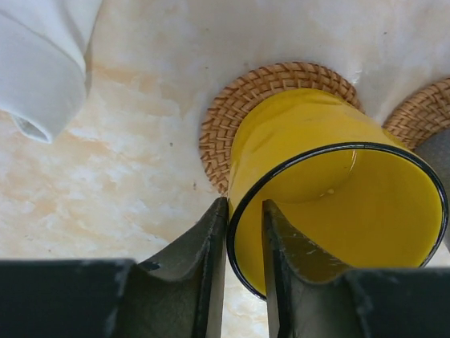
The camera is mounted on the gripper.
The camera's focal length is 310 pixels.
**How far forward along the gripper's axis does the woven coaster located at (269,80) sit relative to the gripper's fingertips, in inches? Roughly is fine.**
Around 3 in

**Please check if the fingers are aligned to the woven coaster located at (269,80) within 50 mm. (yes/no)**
Yes

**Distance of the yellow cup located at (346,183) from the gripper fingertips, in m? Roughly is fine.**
Around 0.08 m

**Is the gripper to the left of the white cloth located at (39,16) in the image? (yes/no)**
No

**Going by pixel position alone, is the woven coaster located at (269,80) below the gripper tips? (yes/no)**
No

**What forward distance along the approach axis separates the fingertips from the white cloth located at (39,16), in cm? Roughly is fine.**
Around 6 cm

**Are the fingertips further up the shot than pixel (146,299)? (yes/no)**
Yes

